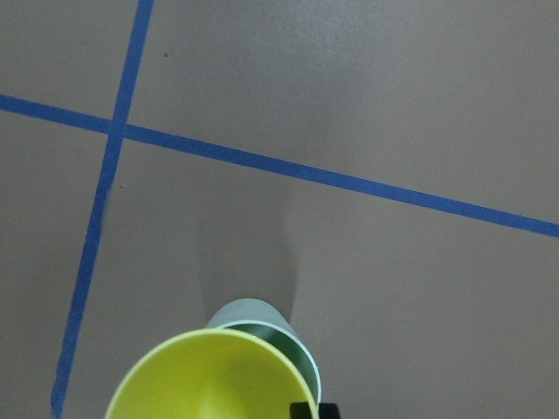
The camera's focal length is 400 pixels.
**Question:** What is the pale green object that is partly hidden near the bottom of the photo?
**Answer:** A cup

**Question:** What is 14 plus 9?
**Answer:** It's 23

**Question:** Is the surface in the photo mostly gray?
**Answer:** Yes, the surface is mostly gray.

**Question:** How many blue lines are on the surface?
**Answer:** There are two blue lines.

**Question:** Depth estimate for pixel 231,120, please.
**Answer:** The distance from the camera to pixel 231,120 is 28.3 cm.

